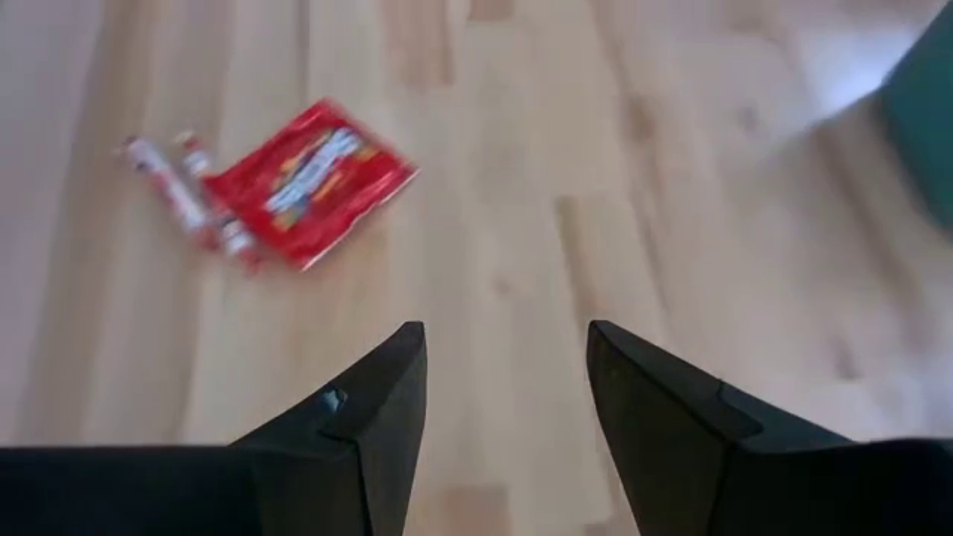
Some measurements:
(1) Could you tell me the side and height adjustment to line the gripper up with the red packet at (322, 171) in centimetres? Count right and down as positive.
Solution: -8.9, -1.3
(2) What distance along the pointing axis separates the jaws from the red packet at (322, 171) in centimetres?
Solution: 15.3
